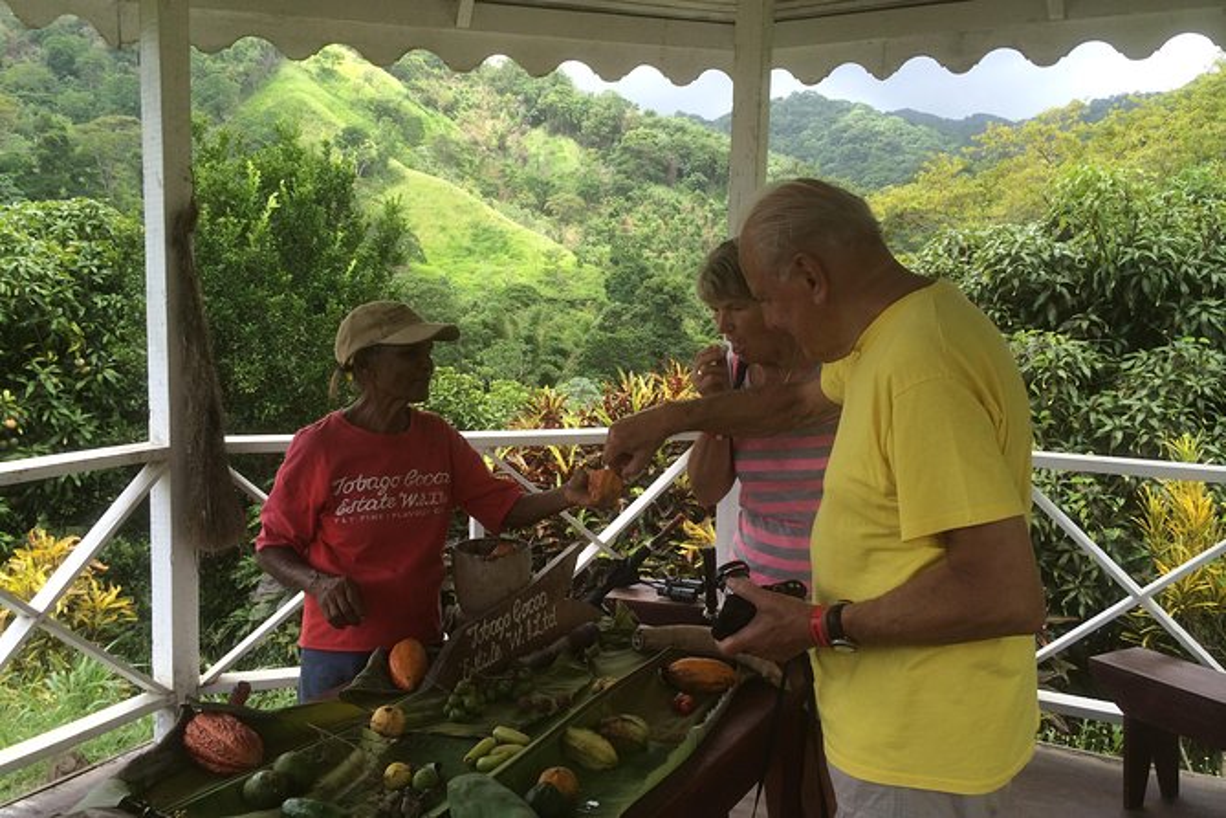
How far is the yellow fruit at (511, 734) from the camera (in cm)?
162.3
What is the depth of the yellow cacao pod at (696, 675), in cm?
195.9
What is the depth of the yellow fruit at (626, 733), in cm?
169.7
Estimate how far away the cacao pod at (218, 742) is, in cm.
153.4
